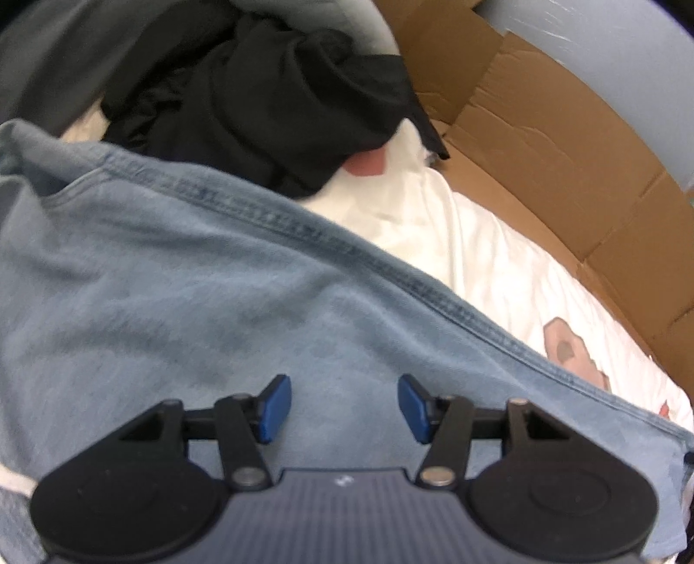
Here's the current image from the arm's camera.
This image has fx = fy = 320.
Does point (258, 113) lie beyond 34cm of the camera?
1. Yes
2. No
2
Point (258, 113) and point (145, 451): distance?
1. 7.2cm
2. 21.4cm
3. 14.8cm
4. 10.3cm
2
Range to point (191, 136)?
1. 32.0cm
2. 18.3cm
2
What's the distance from my viewpoint to point (495, 474)?
1. 34.7cm
2. 9.9cm
3. 5.3cm
4. 18.6cm
3
Compute the depth of point (478, 58) in camera coordinates.
1. 15.9cm
2. 67.0cm
3. 7.8cm
4. 32.7cm
4
